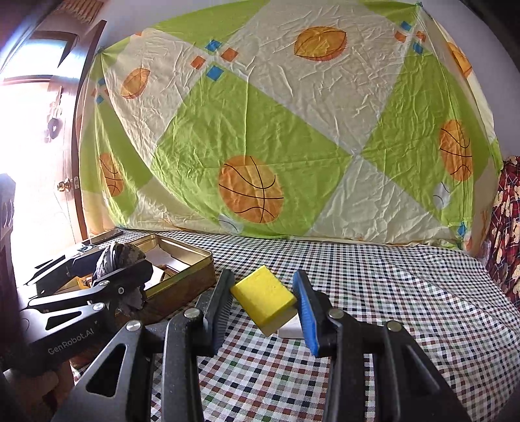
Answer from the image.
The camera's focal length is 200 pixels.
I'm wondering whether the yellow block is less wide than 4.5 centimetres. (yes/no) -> yes
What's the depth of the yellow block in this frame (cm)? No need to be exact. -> 9
